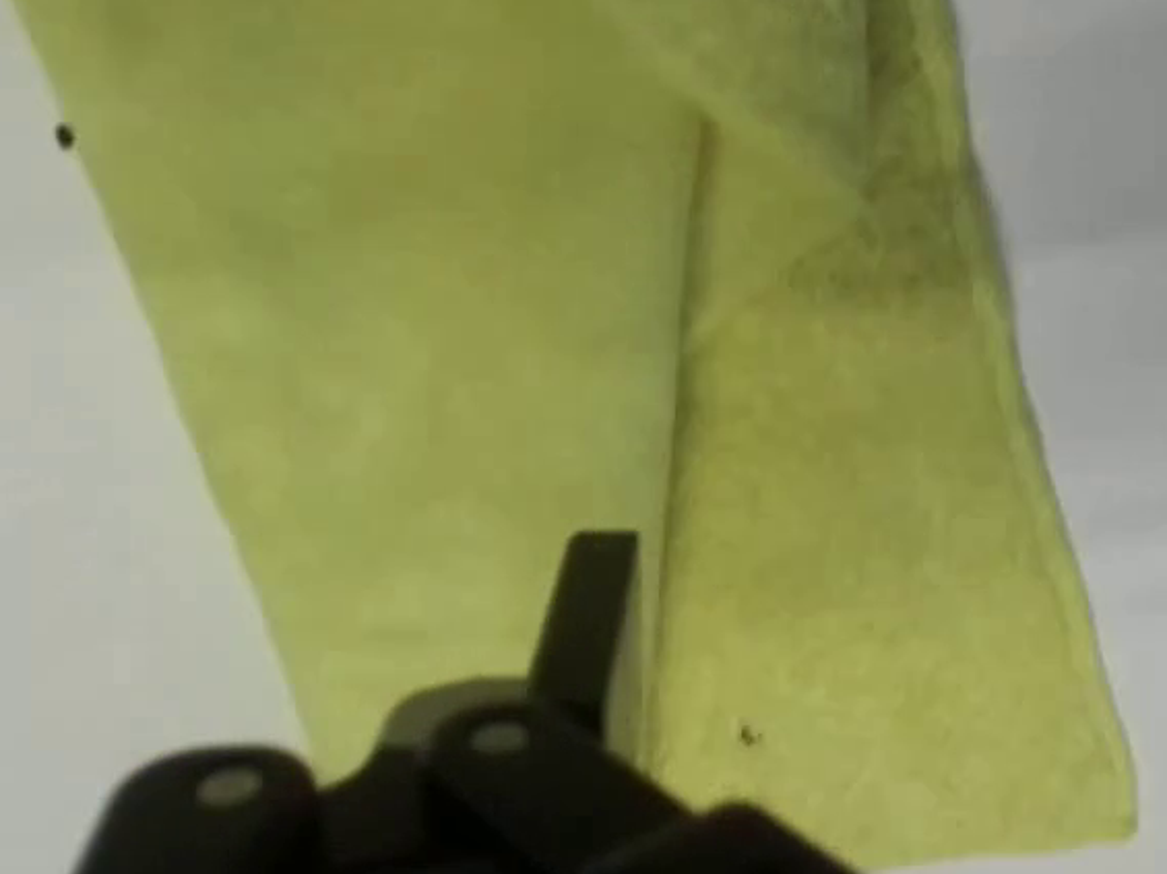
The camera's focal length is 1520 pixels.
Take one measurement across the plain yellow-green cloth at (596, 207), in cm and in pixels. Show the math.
Actual span: about 15.0 cm
Edges: (150, 314), (963, 120)
Span in pixels = sqrt((963 - 150)^2 + (314 - 120)^2) = 836 px
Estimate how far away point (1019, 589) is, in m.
0.309
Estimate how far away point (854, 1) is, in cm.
23.6
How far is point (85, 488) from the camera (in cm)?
30.2
